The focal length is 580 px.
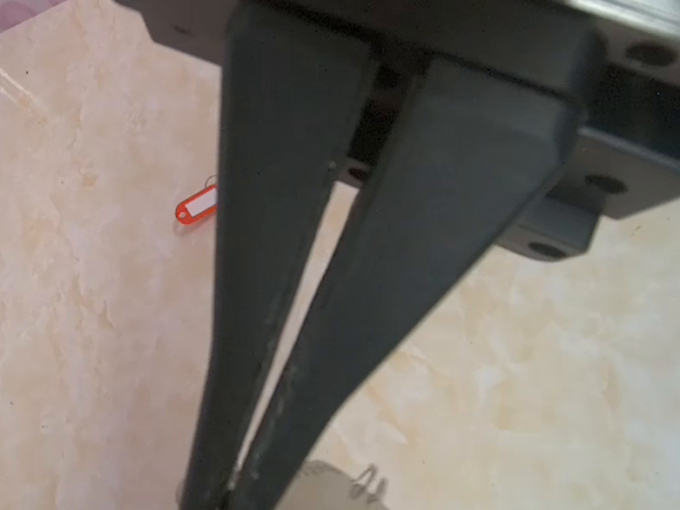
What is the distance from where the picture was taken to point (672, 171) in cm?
10.8

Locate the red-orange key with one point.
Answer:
(196, 207)

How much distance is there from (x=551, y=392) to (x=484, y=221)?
0.318m

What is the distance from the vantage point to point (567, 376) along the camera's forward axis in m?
0.376

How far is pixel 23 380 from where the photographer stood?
48.5 cm

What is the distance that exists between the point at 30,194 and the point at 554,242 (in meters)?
0.561

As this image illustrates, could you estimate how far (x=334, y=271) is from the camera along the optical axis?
0.287ft

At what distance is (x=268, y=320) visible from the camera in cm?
8.7

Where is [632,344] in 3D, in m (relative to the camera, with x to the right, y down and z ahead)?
(0.158, 0.048, 0.374)

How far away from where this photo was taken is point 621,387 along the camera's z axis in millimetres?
367

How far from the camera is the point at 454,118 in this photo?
8.2 cm

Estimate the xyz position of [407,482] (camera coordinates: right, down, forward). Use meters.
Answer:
(0.037, 0.133, 0.378)

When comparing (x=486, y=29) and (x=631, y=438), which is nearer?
(x=486, y=29)

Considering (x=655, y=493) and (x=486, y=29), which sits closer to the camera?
(x=486, y=29)

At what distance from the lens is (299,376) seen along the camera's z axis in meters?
0.087

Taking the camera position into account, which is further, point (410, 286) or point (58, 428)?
point (58, 428)

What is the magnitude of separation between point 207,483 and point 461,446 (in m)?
0.310

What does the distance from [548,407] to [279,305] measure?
1.054 ft
